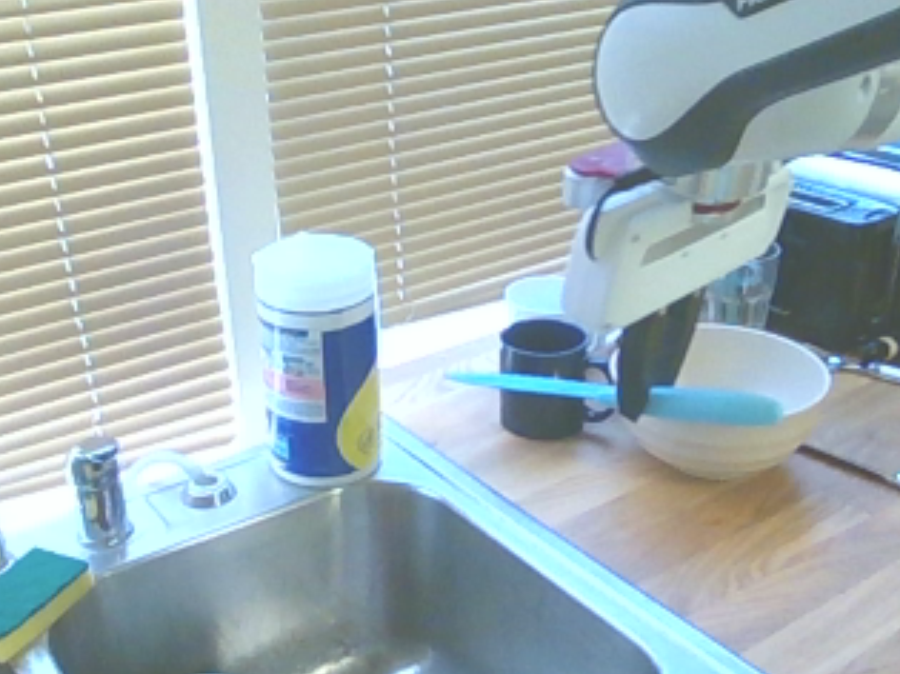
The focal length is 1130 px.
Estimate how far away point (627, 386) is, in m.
0.775
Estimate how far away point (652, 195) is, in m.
0.671
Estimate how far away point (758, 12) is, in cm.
47.9
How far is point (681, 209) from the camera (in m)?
0.677
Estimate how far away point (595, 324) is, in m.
0.673
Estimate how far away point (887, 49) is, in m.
0.438
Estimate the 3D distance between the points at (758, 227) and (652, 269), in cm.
11.8
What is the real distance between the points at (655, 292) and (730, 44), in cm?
23.0
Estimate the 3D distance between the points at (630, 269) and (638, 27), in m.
0.174
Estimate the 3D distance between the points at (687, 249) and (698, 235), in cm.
1.3
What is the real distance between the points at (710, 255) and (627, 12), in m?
0.233
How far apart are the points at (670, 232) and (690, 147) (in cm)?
16.3
